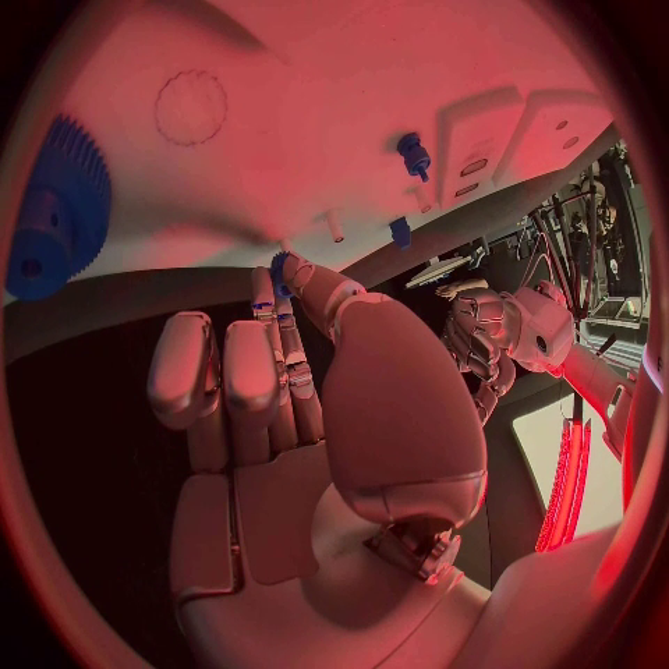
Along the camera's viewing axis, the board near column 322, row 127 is 6 cm out.
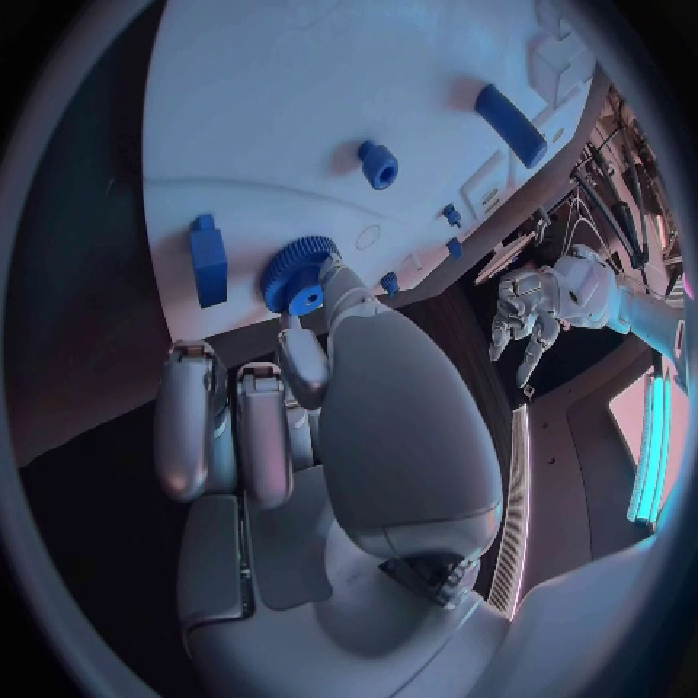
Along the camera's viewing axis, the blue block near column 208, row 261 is 6 cm out.
